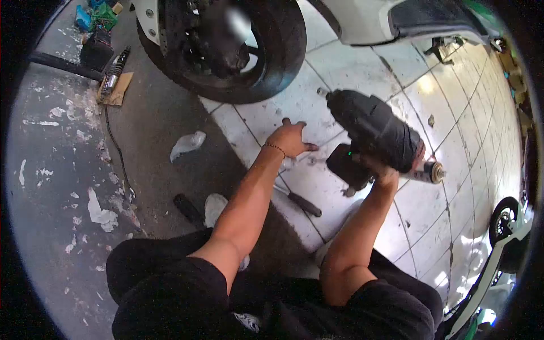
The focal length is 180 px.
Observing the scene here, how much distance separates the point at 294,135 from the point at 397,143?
0.792 ft

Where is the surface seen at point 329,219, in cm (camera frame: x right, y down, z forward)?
(18.9, 17.0, 54.4)

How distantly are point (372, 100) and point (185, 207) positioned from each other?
61.9 cm

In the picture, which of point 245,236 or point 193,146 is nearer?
point 245,236

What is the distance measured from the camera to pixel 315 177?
53.7 centimetres

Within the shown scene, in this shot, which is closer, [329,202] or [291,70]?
[291,70]

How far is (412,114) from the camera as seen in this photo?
0.517m

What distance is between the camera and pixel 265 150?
37.2 centimetres

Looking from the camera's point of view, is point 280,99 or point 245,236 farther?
point 280,99

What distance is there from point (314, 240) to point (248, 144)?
0.392 m

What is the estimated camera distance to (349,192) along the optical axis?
0.533 meters

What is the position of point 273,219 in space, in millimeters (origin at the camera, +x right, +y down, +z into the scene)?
(4, 167, 554)

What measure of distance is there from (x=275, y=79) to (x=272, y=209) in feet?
1.276

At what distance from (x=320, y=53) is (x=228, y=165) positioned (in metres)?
0.513

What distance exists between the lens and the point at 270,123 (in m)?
0.544

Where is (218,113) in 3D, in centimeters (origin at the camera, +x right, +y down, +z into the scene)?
(-18.1, -18.4, 54.8)

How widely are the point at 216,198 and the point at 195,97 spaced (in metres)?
0.361

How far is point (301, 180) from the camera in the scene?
53.6cm

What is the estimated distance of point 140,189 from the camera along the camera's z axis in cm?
58.9

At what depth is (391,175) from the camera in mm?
249

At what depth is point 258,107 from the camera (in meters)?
0.540
